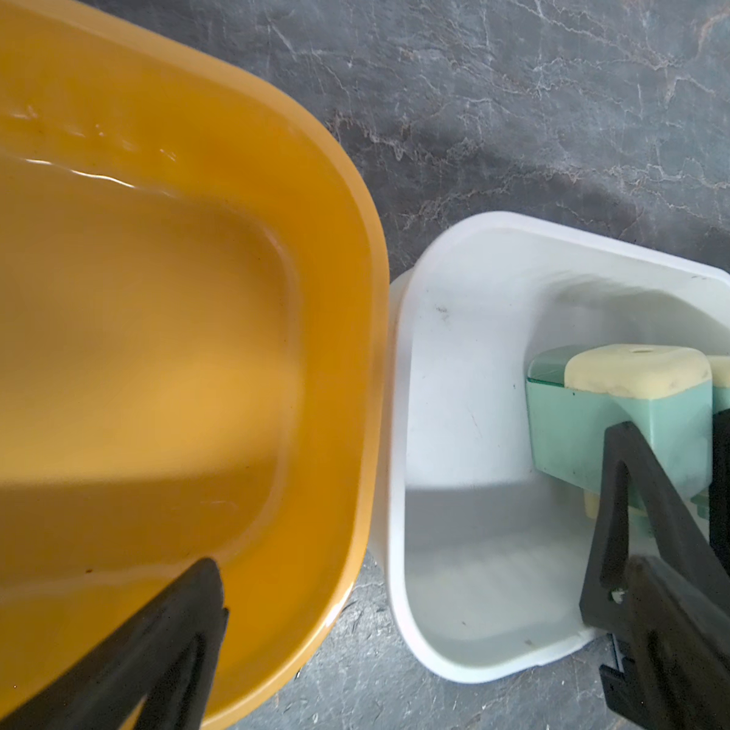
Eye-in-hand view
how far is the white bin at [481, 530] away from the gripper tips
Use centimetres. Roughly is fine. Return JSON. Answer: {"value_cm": 14}
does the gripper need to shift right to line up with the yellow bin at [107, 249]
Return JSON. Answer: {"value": false}
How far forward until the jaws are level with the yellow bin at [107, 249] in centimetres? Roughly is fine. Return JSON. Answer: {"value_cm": 8}
